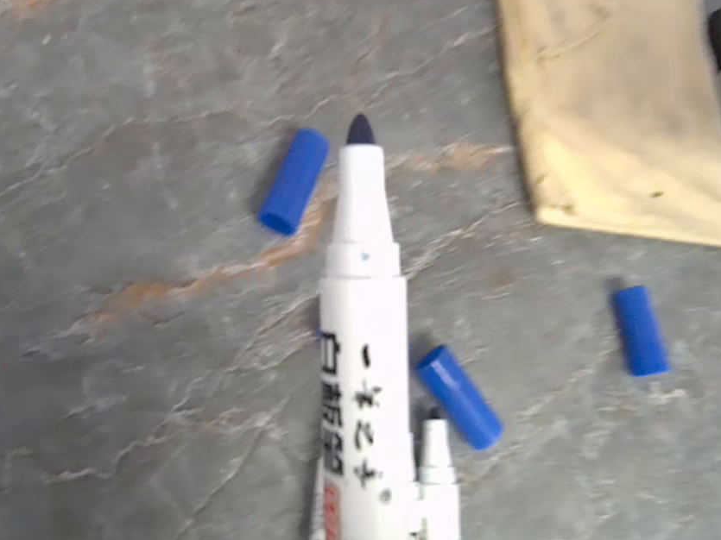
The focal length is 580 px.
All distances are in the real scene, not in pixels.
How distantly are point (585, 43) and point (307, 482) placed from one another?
8.75 inches

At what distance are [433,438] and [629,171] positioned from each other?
0.154 meters

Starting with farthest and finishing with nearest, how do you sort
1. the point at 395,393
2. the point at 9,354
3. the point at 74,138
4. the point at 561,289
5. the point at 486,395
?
the point at 561,289, the point at 486,395, the point at 74,138, the point at 9,354, the point at 395,393

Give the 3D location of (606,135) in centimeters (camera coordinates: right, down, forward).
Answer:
(11.2, -5.7, 26.6)

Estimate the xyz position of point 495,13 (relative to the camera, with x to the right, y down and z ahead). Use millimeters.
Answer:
(61, -109, 265)

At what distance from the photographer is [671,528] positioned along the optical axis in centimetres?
23.4

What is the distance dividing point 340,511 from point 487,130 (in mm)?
191

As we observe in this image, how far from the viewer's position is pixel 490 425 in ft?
0.658

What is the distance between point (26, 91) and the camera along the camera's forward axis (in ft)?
0.589

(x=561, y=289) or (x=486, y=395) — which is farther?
(x=561, y=289)

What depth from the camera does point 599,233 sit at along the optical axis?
0.257 m

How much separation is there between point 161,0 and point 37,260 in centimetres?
9.6

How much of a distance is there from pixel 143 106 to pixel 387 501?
154mm

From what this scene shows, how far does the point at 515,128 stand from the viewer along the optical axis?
0.828ft

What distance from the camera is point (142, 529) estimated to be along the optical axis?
0.163 m

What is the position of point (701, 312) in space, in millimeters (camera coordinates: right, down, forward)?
(157, 18, 270)

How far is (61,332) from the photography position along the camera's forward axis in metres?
0.167

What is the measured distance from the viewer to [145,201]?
18.5 cm

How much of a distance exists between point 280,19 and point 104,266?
4.32 inches

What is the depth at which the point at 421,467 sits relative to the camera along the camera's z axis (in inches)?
7.55

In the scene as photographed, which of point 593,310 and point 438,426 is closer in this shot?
point 438,426

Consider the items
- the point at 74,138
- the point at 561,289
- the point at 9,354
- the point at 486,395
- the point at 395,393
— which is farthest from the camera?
the point at 561,289

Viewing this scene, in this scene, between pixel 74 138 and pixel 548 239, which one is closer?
pixel 74 138
